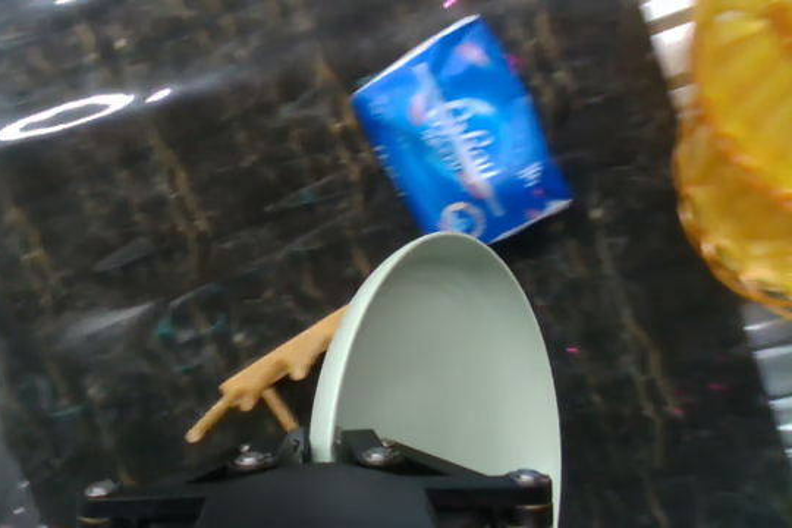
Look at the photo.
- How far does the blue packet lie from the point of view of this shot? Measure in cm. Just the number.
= 44.4
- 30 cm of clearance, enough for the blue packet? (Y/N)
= Y
